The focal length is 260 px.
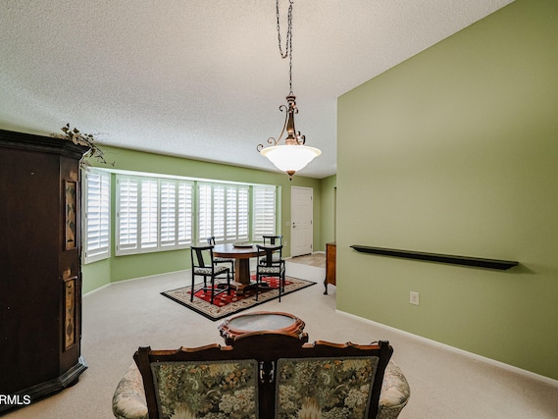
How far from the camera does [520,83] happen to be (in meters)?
2.23

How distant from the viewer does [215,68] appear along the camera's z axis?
2.71 meters

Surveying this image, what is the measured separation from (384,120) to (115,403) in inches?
131

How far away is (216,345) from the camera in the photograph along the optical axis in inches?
38.7

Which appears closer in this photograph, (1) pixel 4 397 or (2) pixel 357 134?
(1) pixel 4 397

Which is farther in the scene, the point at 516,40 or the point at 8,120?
the point at 8,120

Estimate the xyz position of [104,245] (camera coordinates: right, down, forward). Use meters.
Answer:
(-3.08, 0.64, 4.61)

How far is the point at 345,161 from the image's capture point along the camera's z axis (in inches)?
137

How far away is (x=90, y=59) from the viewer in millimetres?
2419

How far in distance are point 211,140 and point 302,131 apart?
160 cm

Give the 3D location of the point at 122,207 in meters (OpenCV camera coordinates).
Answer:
(-2.96, -0.04, 4.92)

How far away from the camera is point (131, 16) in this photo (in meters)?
2.00

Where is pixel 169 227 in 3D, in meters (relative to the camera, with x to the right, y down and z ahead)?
(-2.36, 0.38, 5.62)

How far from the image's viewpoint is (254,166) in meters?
6.71

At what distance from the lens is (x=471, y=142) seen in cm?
249

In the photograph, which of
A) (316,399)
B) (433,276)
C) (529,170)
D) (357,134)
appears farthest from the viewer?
(357,134)

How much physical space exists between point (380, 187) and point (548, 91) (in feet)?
5.02

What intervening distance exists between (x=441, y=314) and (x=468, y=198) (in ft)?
3.79

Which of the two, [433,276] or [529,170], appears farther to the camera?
[433,276]

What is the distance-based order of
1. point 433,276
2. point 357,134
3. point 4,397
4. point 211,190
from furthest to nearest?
point 211,190, point 357,134, point 433,276, point 4,397

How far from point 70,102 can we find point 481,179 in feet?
14.7

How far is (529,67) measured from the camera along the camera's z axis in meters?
2.19

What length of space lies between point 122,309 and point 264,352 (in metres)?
3.47
